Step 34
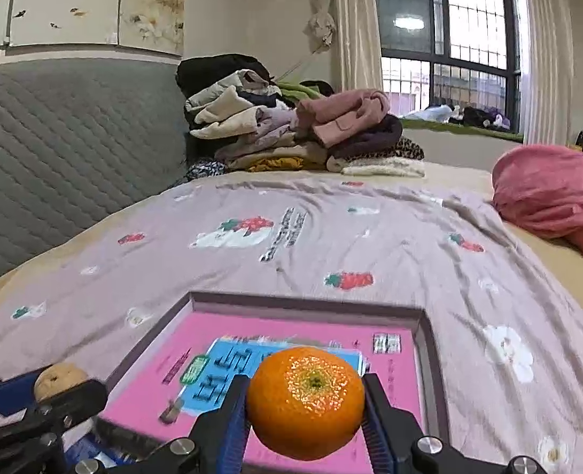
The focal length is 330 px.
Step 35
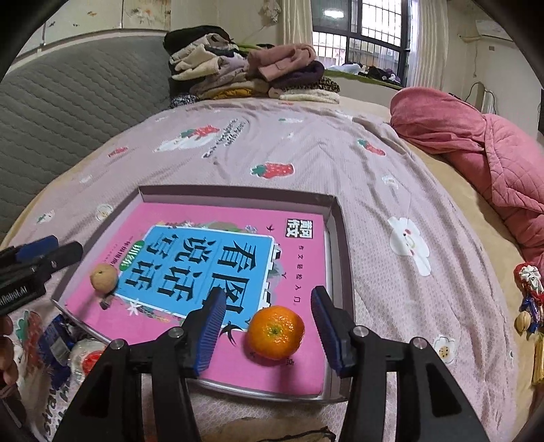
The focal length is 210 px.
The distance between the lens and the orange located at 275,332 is 12.8 centimeters.
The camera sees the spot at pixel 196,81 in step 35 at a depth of 92.9 centimeters.
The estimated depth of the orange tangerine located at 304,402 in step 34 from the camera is 8.8 centimeters.
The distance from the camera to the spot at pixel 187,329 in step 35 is 7.8 centimeters.
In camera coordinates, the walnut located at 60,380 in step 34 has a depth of 13.0 centimeters.
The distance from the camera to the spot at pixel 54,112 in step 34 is 73.7 centimeters.
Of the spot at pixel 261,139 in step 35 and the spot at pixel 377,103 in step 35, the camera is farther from the spot at pixel 377,103 in step 35.
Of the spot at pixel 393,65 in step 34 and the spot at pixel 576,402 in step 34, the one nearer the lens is the spot at pixel 576,402 in step 34.
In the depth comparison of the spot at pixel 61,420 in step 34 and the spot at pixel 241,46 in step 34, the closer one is the spot at pixel 61,420 in step 34.
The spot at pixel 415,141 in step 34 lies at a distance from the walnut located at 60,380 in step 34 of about 292.8 centimeters.
